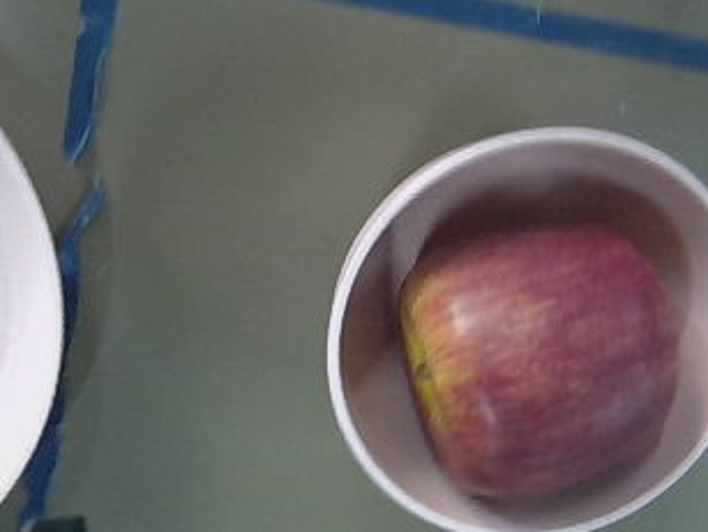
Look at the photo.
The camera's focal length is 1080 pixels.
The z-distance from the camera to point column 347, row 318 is eleven inches.
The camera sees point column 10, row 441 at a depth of twelve inches.
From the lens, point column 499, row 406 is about eleven inches away.
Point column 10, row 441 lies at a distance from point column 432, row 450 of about five inches.
